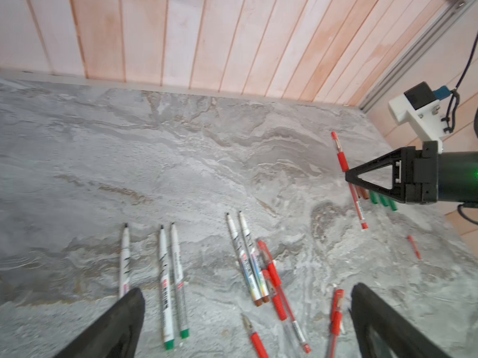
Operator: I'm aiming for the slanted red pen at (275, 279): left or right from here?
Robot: right
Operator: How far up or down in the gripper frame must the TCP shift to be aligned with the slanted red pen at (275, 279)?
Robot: down: 17.8 cm
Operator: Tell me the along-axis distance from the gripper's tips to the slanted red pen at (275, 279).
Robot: roughly 14.8 cm
